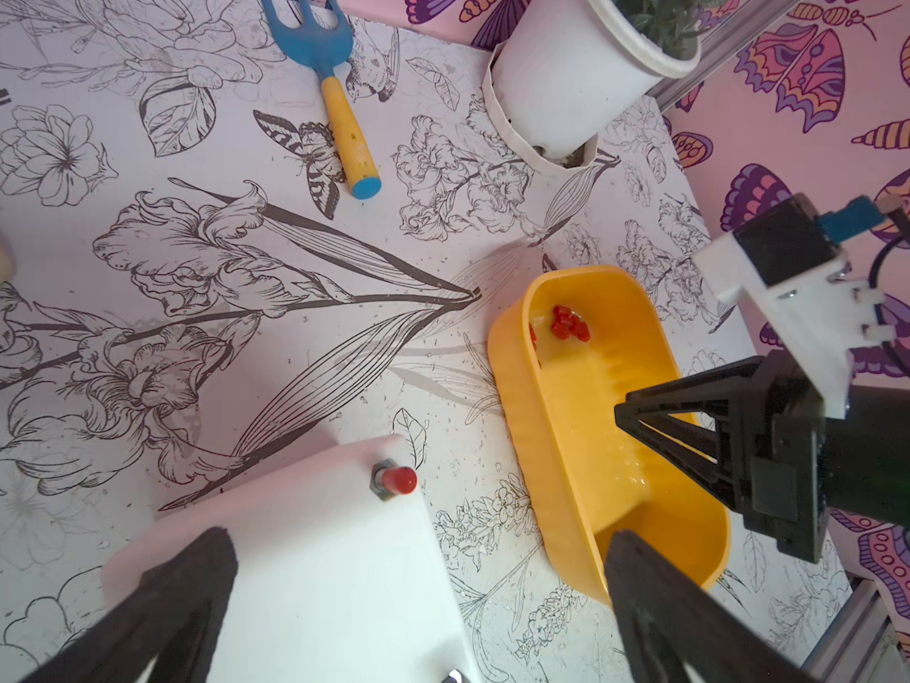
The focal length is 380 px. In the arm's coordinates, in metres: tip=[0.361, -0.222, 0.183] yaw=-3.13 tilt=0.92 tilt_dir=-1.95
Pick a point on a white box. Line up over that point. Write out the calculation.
White box: at (320, 562)
Spot straight below the gripper: (351, 530)
Error right in the picture ~ -0.011 m
Error up in the picture ~ -0.009 m
Picture right, in the arm's axes = (cos(yaw), sin(yaw)) = (cos(-3.13), sin(-3.13)) = (-1.000, -0.012)
Picture up, in the arm's axes = (-sin(yaw), cos(yaw)) = (0.012, -1.000)
Move = error right * picture right + error up * picture up = -0.011 * (-1.000, -0.012) + (-0.009) * (0.012, -1.000) = (0.011, 0.009) m
Goal = tip + move = (0.361, -0.222) + (0.011, 0.009) = (0.372, -0.213) m
Length of the move = sqrt(0.011**2 + 0.009**2) = 0.014 m
Lined up before the move (within 0.02 m)? 0.014 < 0.02, so yes
